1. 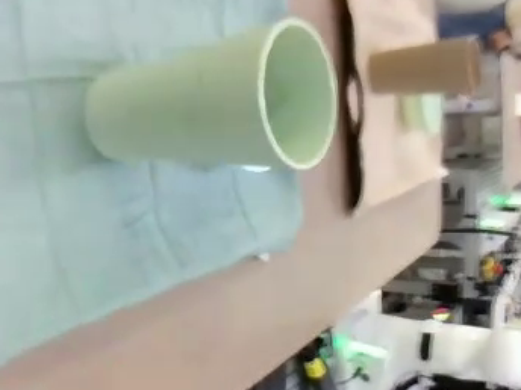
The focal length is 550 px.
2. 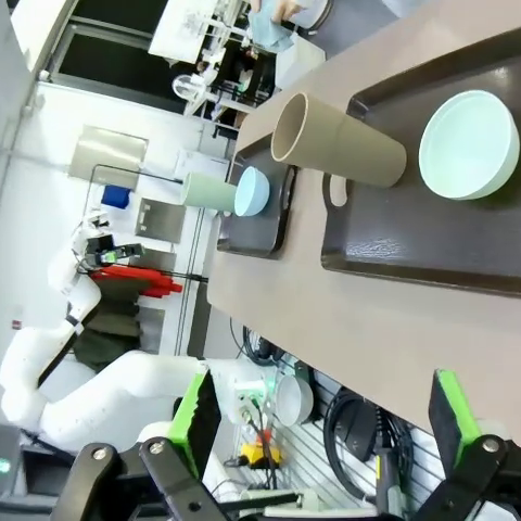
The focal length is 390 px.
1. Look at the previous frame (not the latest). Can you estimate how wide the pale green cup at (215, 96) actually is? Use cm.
Maybe 7.1 cm.
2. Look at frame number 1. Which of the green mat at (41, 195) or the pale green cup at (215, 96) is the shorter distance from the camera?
The pale green cup is closer to the camera.
